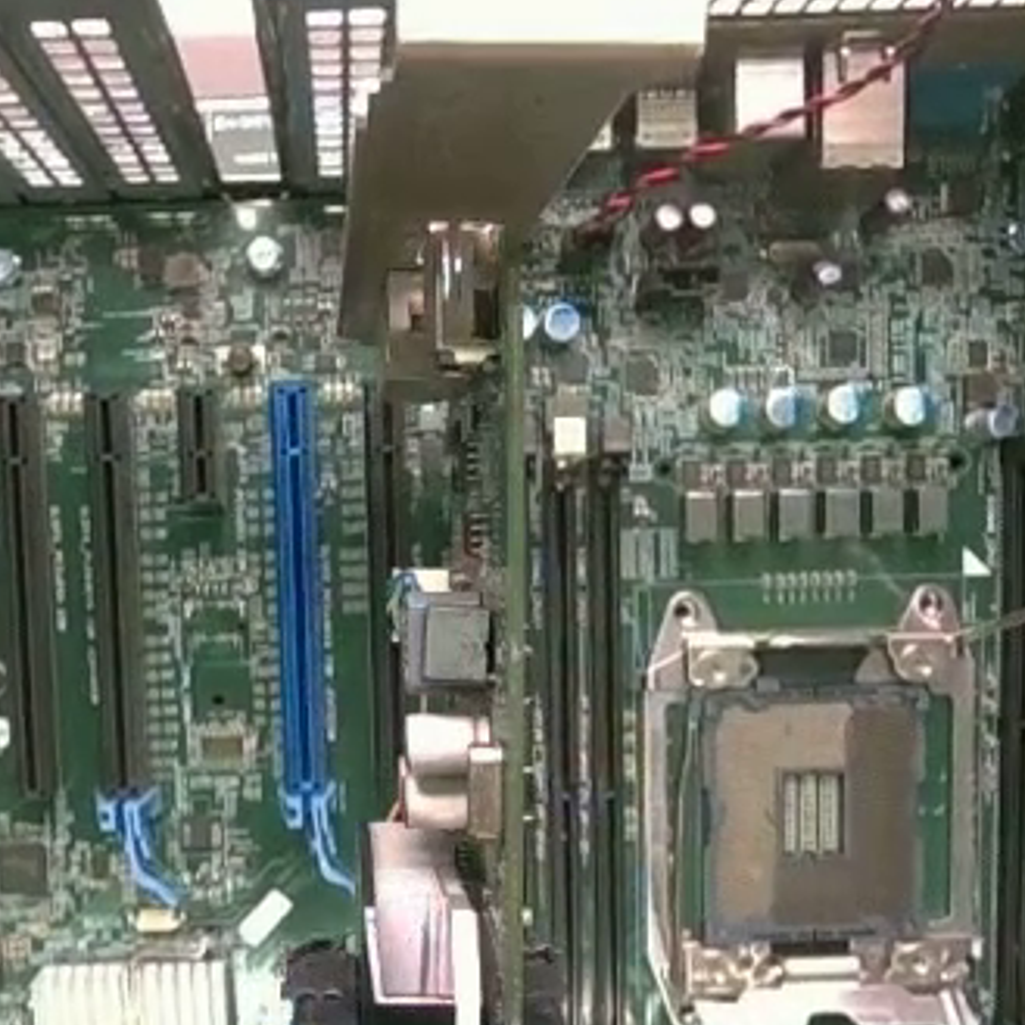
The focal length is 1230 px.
Does the bare processor socket measure wider than 100 mm across? (yes/no)
No
closer one? the bare processor socket / the gpu
The gpu is nearer the lens.
